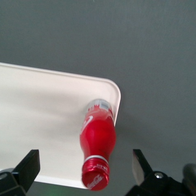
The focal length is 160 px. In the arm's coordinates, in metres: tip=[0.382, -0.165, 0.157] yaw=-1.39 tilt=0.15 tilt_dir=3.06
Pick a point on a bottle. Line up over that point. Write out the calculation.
Bottle: at (97, 141)
Going straight down, the gripper lands at: (89, 122)
Offset right in the image: about 0.013 m
Offset up in the image: about -0.009 m
Image right, in the arm's axes = (cos(yaw), sin(yaw)) = (cos(-1.39), sin(-1.39)) = (0.180, -0.984)
Image up, in the arm's axes = (-sin(yaw), cos(yaw)) = (0.984, 0.180)
Move = offset right * image right + offset up * image up = 0.013 * (0.180, -0.984) + (-0.009) * (0.984, 0.180) = (-0.007, -0.014) m
Target = tip + move = (0.382, -0.165) + (-0.007, -0.014) = (0.375, -0.179) m
Distance to move = sqrt((-0.007)^2 + (-0.014)^2) = 0.016 m
Lined up before moving (within 0.02 m)? 0.016 < 0.02, so yes
